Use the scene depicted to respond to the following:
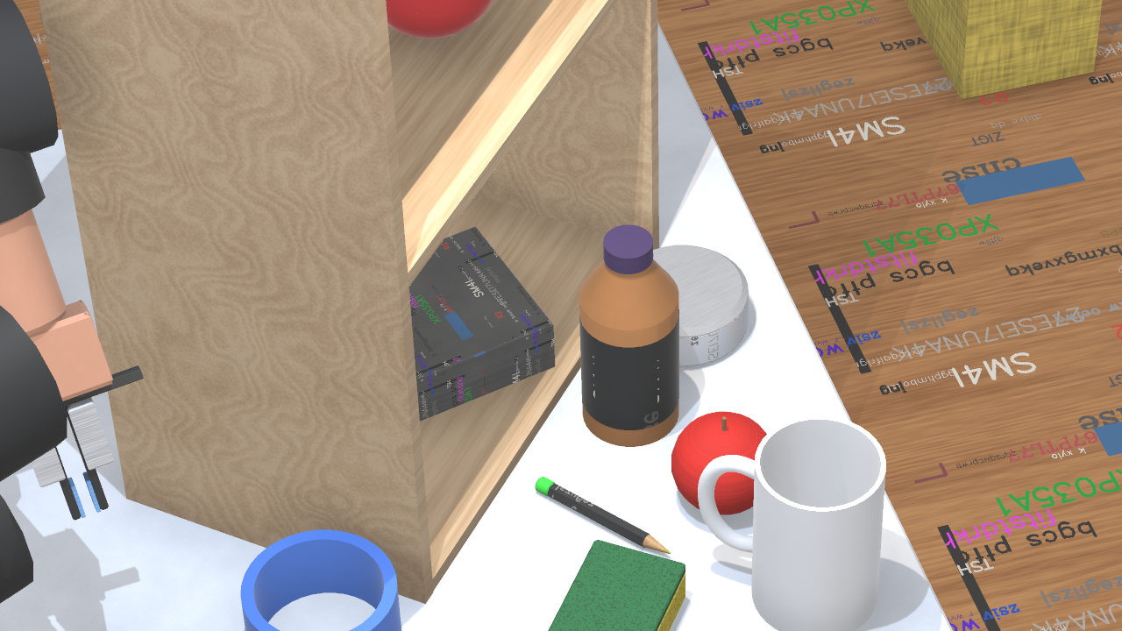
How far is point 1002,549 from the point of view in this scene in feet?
9.30

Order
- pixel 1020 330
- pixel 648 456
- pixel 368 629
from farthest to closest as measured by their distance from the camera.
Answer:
pixel 1020 330 > pixel 648 456 > pixel 368 629

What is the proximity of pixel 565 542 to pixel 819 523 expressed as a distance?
0.20m

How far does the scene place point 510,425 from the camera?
79.97 inches

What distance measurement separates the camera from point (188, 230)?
1.81m

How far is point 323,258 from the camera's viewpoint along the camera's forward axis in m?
1.77

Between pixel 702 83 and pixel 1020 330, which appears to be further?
pixel 702 83

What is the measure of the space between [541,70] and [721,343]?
0.881 ft

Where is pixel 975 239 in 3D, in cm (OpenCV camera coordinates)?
(39.8, -7.3, 311.9)

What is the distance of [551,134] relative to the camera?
211.5cm

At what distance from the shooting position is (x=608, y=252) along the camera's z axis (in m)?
1.94

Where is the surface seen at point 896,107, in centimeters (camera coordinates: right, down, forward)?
(33.7, -20.9, 326.1)

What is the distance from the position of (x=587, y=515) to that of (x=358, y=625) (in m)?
0.18

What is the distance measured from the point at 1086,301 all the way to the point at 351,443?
1.34 meters

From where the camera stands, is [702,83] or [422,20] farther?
[702,83]

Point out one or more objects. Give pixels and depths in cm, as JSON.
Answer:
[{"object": "pencil", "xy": [598, 514], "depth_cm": 197.7}, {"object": "bottle", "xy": [629, 343], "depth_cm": 196.6}]

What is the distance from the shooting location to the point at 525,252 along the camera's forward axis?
2.14 m

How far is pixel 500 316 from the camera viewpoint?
2.05 meters
